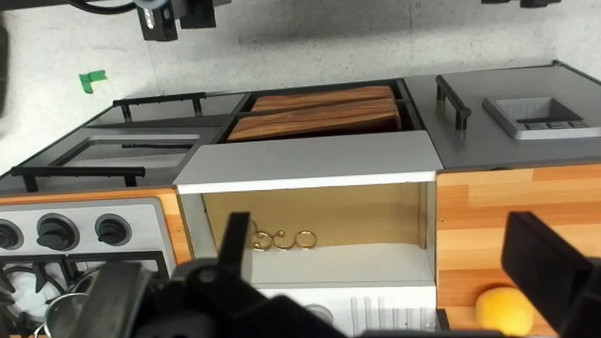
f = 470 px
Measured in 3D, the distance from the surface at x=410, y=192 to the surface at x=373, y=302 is 0.17 meters.
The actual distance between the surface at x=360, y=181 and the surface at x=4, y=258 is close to 0.51 meters.
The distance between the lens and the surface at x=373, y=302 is 0.64 meters.
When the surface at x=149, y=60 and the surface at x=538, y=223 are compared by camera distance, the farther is the surface at x=149, y=60.
